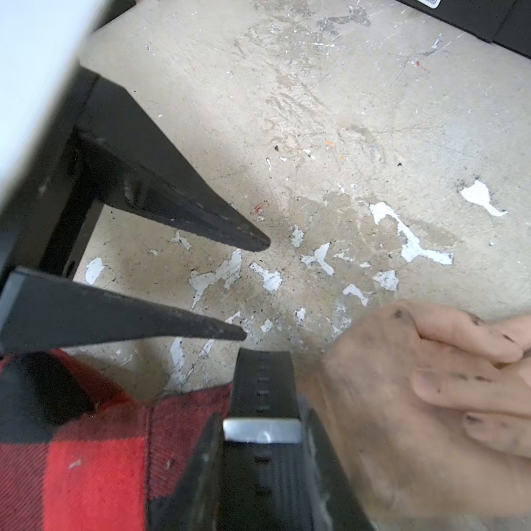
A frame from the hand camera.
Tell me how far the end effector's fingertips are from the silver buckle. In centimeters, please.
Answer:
0.9 centimetres
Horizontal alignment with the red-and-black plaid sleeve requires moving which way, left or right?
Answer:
left
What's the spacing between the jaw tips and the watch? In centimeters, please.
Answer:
1.0 centimetres
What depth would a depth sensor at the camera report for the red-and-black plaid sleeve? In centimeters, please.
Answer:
10.5 centimetres
